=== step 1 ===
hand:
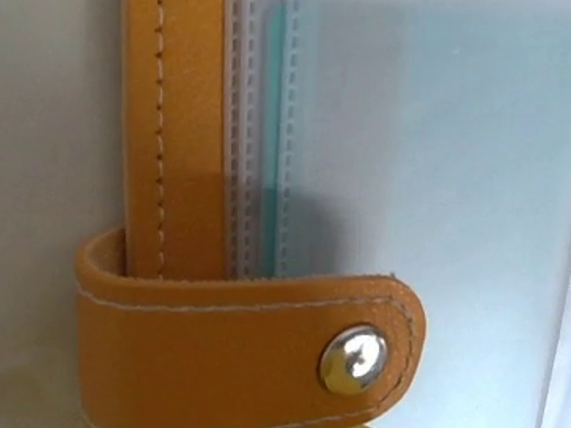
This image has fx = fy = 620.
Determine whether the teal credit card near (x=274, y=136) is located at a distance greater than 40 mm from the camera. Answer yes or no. Yes.
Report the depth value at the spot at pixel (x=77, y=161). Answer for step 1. About 75 mm.
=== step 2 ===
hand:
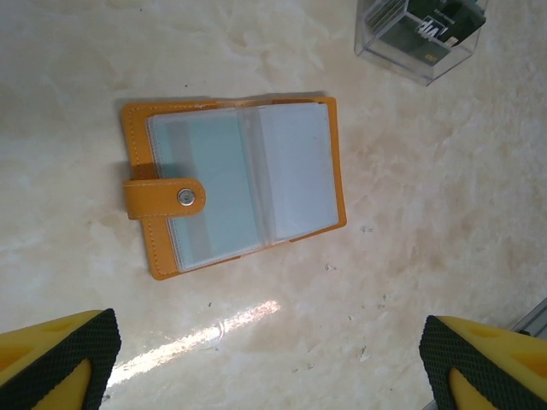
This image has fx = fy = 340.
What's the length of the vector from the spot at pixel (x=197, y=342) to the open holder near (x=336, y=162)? About 166 mm.
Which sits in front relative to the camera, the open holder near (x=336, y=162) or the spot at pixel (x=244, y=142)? The spot at pixel (x=244, y=142).
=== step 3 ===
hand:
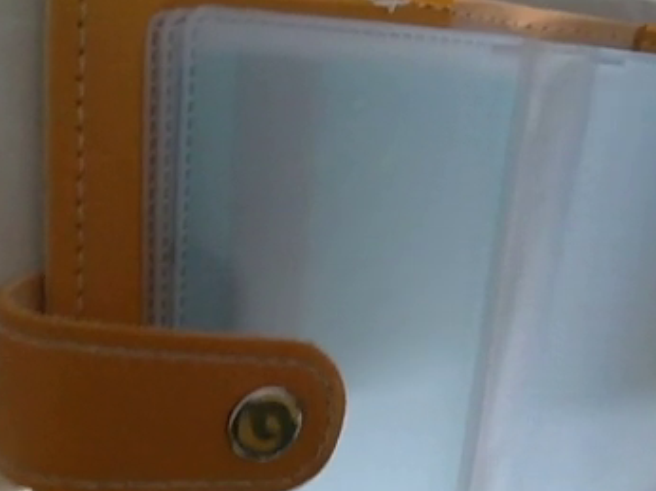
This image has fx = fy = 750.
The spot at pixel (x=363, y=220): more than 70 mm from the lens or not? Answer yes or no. Yes.
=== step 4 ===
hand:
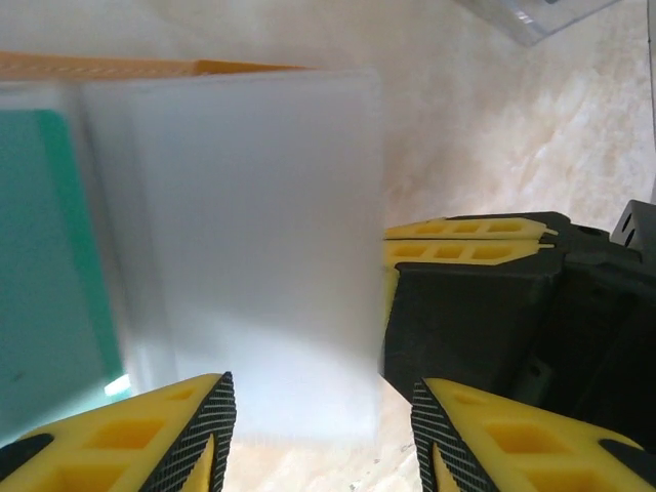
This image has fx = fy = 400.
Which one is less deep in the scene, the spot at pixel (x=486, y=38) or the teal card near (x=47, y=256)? The teal card near (x=47, y=256).
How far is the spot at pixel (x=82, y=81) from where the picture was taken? About 90 mm.
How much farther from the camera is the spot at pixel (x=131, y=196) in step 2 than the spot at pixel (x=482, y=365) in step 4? 80 mm.
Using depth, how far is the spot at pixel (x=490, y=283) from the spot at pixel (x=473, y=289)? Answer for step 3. About 4 mm.
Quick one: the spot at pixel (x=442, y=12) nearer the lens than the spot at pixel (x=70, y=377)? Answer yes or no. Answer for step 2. No.
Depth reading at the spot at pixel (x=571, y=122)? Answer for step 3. About 128 mm.
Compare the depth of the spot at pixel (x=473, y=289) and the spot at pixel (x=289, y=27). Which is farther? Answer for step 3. The spot at pixel (x=473, y=289).
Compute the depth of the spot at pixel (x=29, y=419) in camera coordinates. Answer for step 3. About 81 mm.
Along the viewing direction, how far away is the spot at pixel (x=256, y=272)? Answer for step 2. About 241 mm.
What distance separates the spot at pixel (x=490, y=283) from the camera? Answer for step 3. About 126 mm.
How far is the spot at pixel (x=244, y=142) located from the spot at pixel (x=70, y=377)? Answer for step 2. About 170 mm.
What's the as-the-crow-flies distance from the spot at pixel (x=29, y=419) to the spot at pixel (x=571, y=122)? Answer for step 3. About 96 mm.
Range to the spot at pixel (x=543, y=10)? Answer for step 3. About 129 mm.
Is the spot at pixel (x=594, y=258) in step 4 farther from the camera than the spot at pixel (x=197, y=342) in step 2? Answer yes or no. No.
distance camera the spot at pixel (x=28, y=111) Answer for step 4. About 83 mm.
